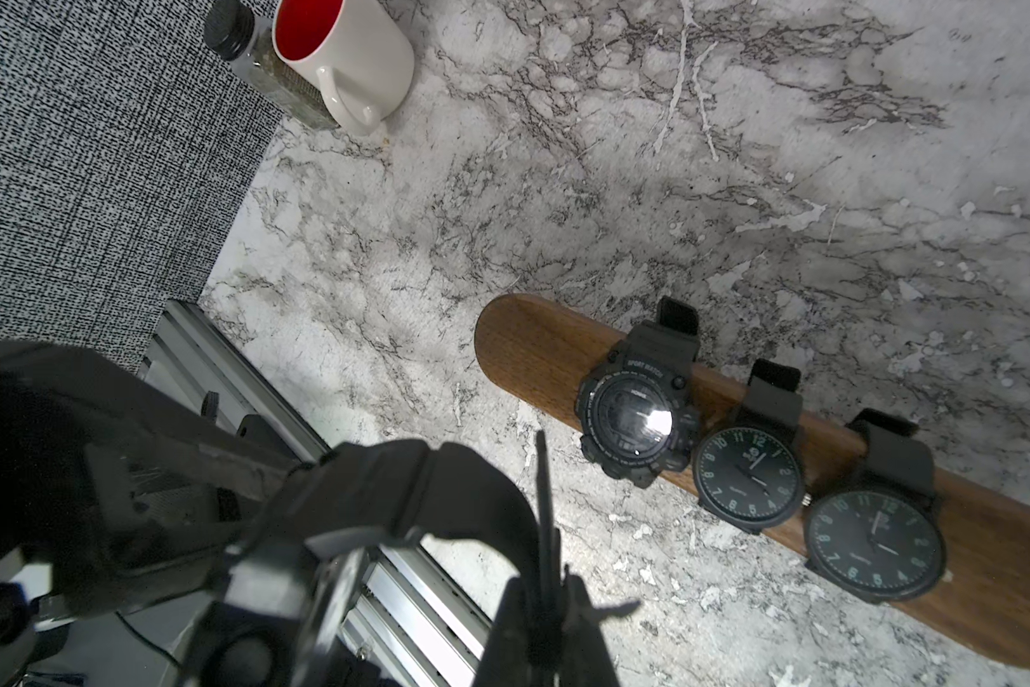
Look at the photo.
Teleop here, how wide is the black watch at x=634, y=410 so I can set the jaws, in metres? Number only.
0.047
Depth of the brown wooden stand from the viewer, in metres? Number only.
0.139
please estimate depth for the black watch at x=634, y=410
Report lengths in metres. Number only.
0.181
